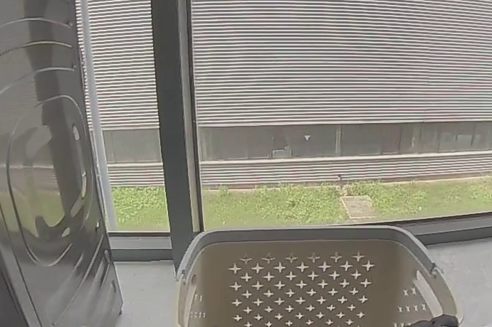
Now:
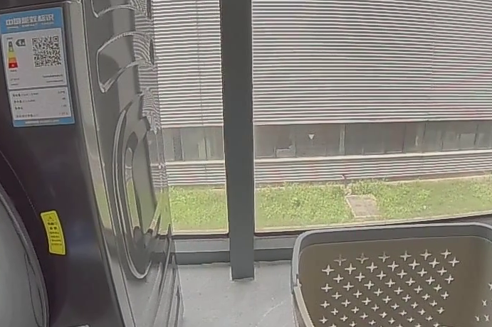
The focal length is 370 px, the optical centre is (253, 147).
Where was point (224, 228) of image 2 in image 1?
[170, 227]
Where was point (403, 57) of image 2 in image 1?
[347, 57]
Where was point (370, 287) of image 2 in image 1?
[281, 288]
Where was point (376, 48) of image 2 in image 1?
[318, 48]
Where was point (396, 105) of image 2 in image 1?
[341, 105]
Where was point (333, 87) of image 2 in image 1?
[275, 88]
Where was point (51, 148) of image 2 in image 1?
out of view
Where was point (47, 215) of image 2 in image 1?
out of view
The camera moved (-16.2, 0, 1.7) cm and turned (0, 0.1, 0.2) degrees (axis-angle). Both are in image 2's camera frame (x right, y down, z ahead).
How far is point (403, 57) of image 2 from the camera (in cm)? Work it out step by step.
In image 1: (347, 57)
Lens distortion: too large to triangulate
Estimated depth ≈ 98.7 cm
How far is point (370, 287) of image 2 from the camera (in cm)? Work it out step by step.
In image 1: (281, 288)
Lens distortion: too large to triangulate
Estimated depth ≈ 63.3 cm
